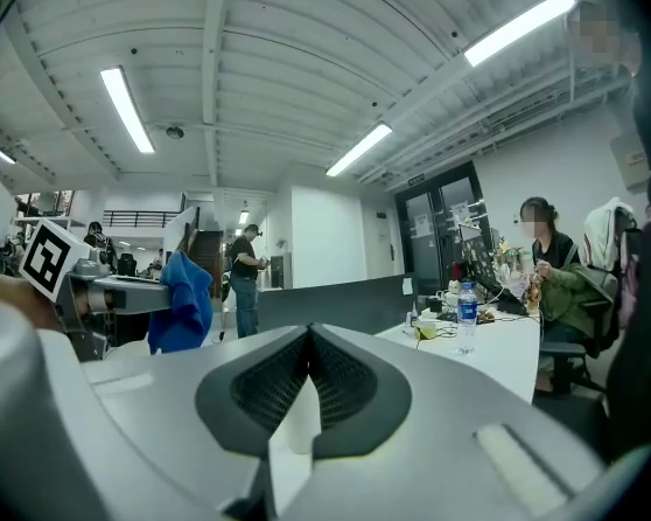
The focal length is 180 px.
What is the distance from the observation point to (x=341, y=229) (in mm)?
3144

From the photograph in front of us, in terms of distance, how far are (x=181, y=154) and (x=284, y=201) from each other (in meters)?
1.960

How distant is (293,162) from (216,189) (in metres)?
1.721

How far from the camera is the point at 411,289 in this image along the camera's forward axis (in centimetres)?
89.4

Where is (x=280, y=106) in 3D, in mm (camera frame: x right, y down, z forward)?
(-499, -1795, 1586)

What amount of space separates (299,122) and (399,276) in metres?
2.247

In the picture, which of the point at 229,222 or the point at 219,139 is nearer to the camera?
the point at 219,139

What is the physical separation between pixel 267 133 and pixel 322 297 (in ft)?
7.716

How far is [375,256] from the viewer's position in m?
3.554

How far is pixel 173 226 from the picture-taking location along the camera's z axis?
13.022ft

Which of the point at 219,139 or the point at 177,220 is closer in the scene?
the point at 219,139

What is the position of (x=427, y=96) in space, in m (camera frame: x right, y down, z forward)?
(1.150, -1.700, 1.300)

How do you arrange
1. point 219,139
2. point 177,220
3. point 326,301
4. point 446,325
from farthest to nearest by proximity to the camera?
1. point 177,220
2. point 219,139
3. point 446,325
4. point 326,301

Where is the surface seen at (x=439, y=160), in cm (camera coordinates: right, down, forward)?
(215.8, -178.2, 270.7)

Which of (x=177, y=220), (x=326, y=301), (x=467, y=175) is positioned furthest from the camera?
(x=177, y=220)

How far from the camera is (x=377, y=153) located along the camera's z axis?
270.9 cm

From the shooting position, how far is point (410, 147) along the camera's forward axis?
231.8 cm

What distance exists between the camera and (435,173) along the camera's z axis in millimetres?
3191

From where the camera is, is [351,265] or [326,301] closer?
[326,301]

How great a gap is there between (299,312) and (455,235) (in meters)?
3.661

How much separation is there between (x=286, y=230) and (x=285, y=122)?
1668mm

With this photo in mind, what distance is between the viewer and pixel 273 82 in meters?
1.237

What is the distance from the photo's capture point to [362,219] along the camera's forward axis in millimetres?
3450
